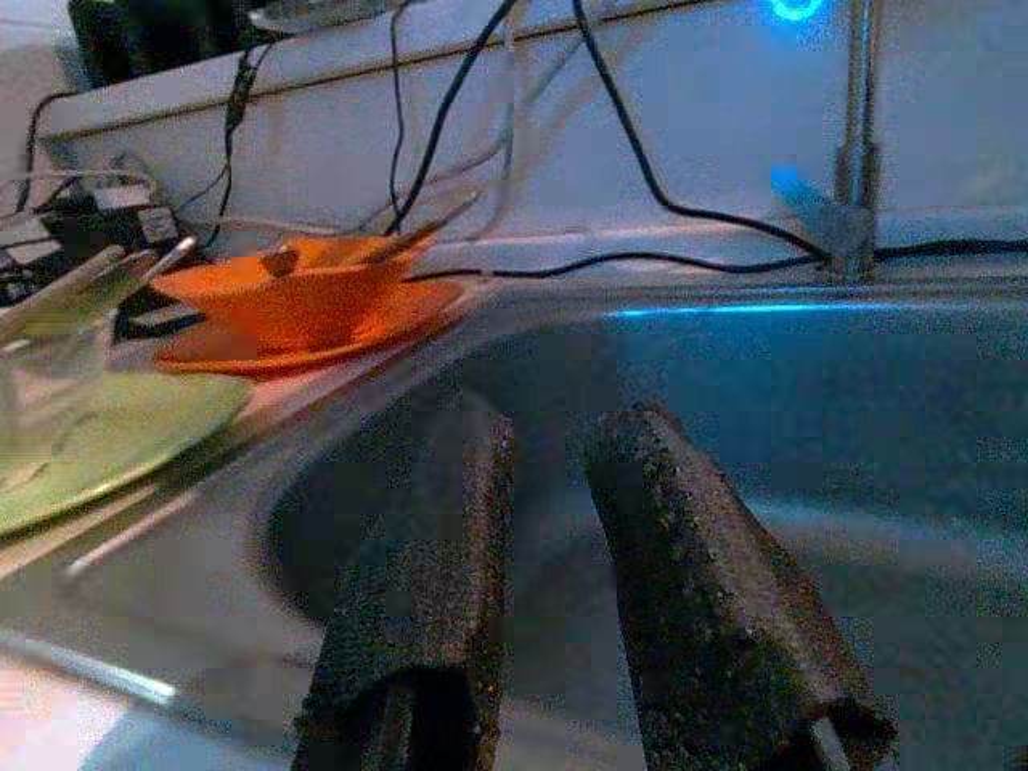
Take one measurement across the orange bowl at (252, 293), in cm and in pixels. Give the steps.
Actual size ≈ 15.4 cm
Edges: (163, 293), (384, 293)
Size in pixels = 384 − 163 = 221 px
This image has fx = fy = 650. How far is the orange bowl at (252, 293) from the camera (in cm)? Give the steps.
Distance = focal length × actual size ÷ size in pixels = 650 × 15.4 ÷ 221 = 45.3 cm
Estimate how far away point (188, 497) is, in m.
0.261
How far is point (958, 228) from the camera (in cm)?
44.4
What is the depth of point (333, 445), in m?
0.315
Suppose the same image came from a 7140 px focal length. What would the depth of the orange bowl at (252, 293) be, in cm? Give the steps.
Distance = focal length × actual size ÷ size in pixels = 7140 × 15.4 ÷ 221 = 497.5 cm
